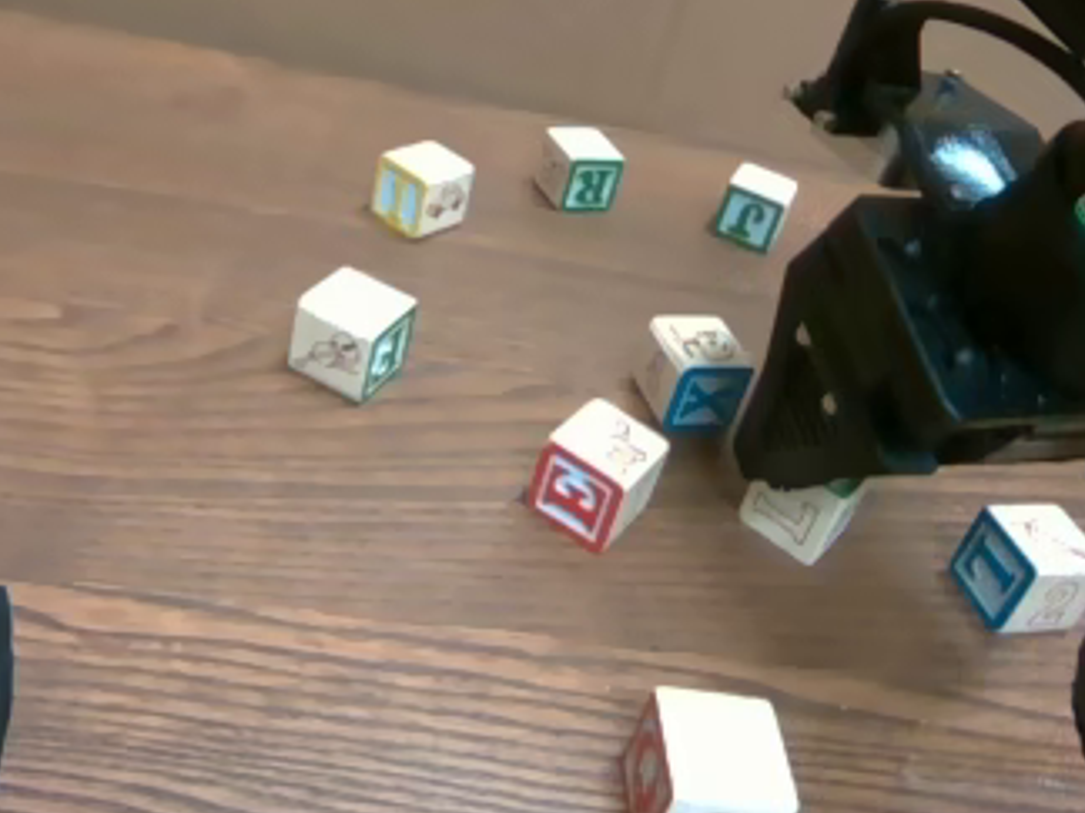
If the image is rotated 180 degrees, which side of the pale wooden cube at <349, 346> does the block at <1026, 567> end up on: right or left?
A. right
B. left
B. left
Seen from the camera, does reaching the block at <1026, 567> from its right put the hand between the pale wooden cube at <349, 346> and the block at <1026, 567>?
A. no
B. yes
A. no
